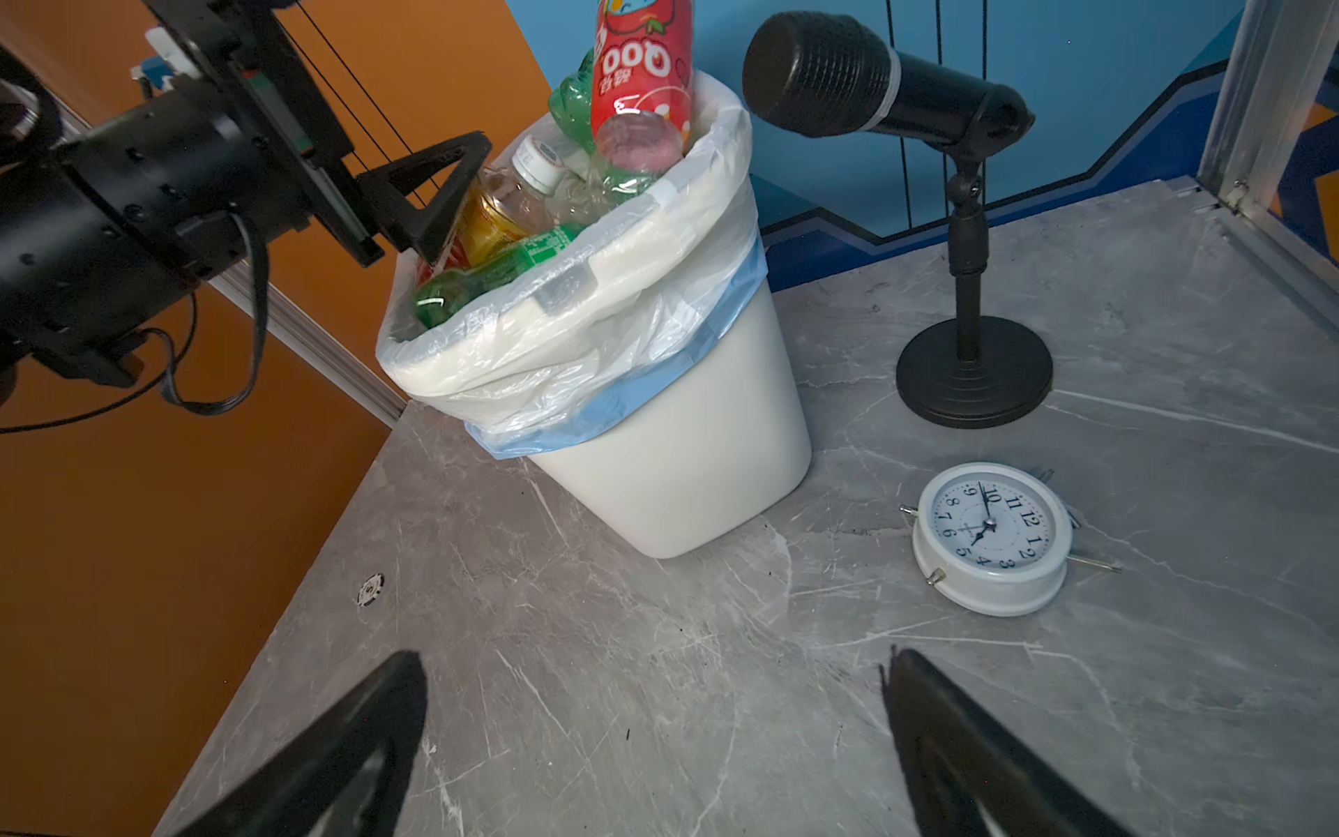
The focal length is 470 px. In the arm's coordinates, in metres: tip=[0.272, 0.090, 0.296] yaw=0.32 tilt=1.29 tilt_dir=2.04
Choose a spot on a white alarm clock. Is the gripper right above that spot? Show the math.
White alarm clock: pixel (992, 536)
Where the gripper would land: (867, 829)
Offset right in the image: about 0.125 m
Offset up in the image: about 0.128 m
Image right, in the arm's axes = (cos(yaw), sin(yaw)) = (cos(0.32), sin(0.32)) = (0.949, 0.315)
Image up, in the arm's axes = (-sin(yaw), cos(yaw)) = (-0.315, 0.949)
Move = offset right * image right + offset up * image up = 0.125 * (0.949, 0.315) + 0.128 * (-0.315, 0.949) = (0.078, 0.161) m
Target = tip + move = (0.272, 0.090) + (0.078, 0.161) = (0.350, 0.251) m
Length of the move = sqrt(0.078^2 + 0.161^2) = 0.179 m
Lined up (within 0.02 m)? 0.179 >= 0.02, so no
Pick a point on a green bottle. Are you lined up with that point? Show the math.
Green bottle: pixel (448, 291)
Where the gripper would land: (867, 829)
Offset right in the image: about -0.137 m
Offset up in the image: about 0.226 m
Image right, in the arm's axes = (cos(yaw), sin(yaw)) = (cos(0.32), sin(0.32)) = (0.949, 0.315)
Image up, in the arm's axes = (-sin(yaw), cos(yaw)) = (-0.315, 0.949)
Move = offset right * image right + offset up * image up = -0.137 * (0.949, 0.315) + 0.226 * (-0.315, 0.949) = (-0.201, 0.171) m
Target = tip + move = (0.272, 0.090) + (-0.201, 0.171) = (0.071, 0.261) m
Length of the move = sqrt((-0.201)^2 + 0.171^2) = 0.264 m
Lined up (within 0.02 m)? 0.264 >= 0.02, so no
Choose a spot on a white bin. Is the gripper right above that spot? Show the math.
White bin: pixel (704, 457)
Where the gripper would land: (867, 829)
Offset right in the image: about -0.037 m
Offset up in the image: about 0.185 m
Image right, in the arm's axes = (cos(yaw), sin(yaw)) = (cos(0.32), sin(0.32)) = (0.949, 0.315)
Image up, in the arm's axes = (-sin(yaw), cos(yaw)) = (-0.315, 0.949)
Move = offset right * image right + offset up * image up = -0.037 * (0.949, 0.315) + 0.185 * (-0.315, 0.949) = (-0.093, 0.164) m
Target = tip + move = (0.272, 0.090) + (-0.093, 0.164) = (0.179, 0.254) m
Length of the move = sqrt((-0.093)^2 + 0.164^2) = 0.189 m
Lined up (within 0.02 m)? 0.189 >= 0.02, so no
